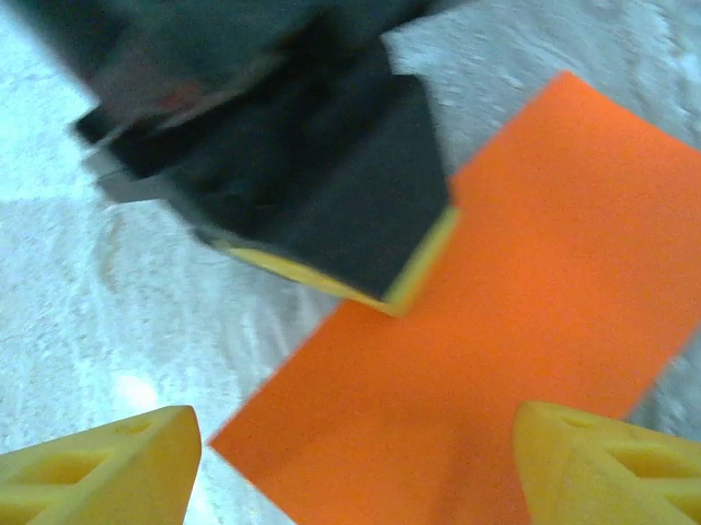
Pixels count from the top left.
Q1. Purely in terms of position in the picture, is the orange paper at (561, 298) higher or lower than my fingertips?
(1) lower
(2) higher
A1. 2

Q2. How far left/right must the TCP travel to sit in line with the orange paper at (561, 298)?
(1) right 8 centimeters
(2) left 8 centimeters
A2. 1

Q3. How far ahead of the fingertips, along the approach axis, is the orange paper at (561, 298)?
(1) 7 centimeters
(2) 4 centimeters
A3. 1

